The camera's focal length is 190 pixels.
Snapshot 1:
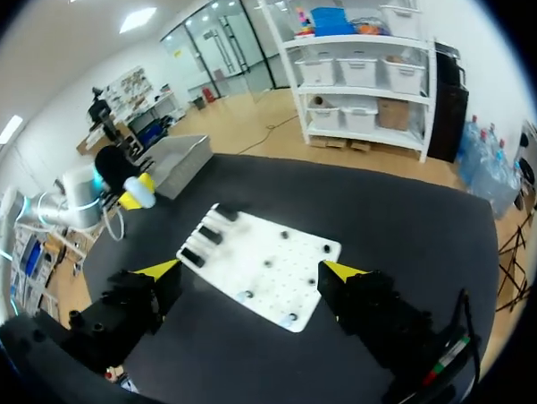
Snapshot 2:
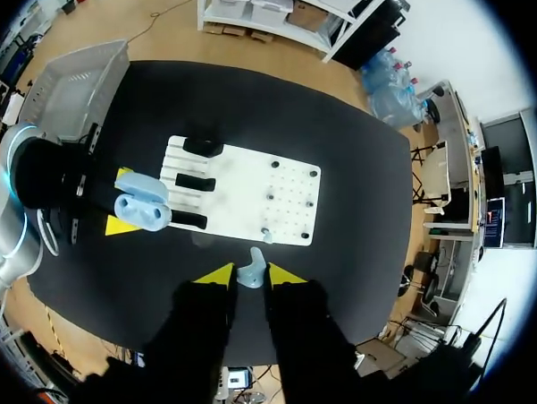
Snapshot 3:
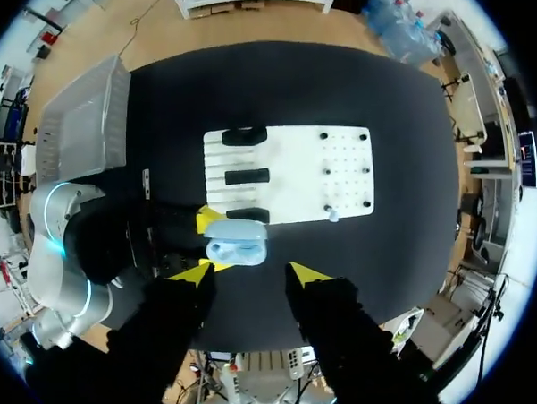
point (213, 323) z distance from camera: 0.3 metres
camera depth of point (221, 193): 0.3 metres
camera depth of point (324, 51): 0.3 metres
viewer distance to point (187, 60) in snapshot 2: 1.0 metres
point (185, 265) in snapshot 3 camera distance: 0.3 metres
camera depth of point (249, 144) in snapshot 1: 2.1 metres
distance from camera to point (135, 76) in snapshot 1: 2.8 metres
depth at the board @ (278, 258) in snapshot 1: 0.3 metres
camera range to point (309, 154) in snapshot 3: 0.3 metres
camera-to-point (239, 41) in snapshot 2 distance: 1.1 metres
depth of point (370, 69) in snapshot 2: 1.2 metres
